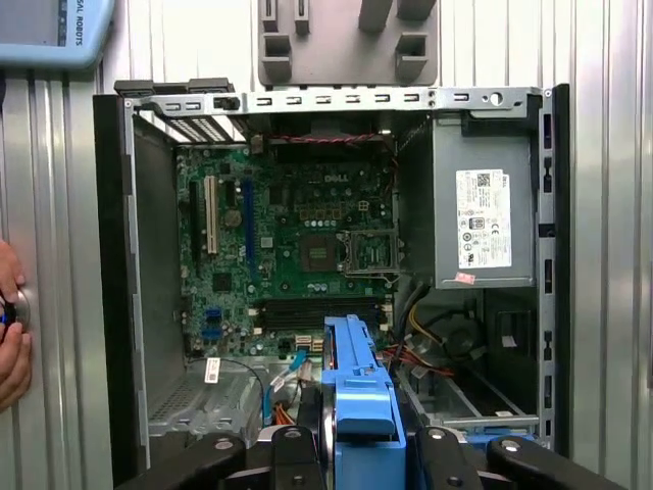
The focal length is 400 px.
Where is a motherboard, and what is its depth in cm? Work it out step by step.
Location: (289, 244)
Edge pixels: (180, 253), (398, 249)
Apparent size = sqrt((398 - 180)^2 + (253 - 249)^2) = 218 px
True size: about 24.5 cm
Depth = focal length * true size / apparent size = 400 * 24.5 / 218 = 45.0 cm
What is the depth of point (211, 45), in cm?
46.9
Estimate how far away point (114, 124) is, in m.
0.30
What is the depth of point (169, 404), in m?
0.38
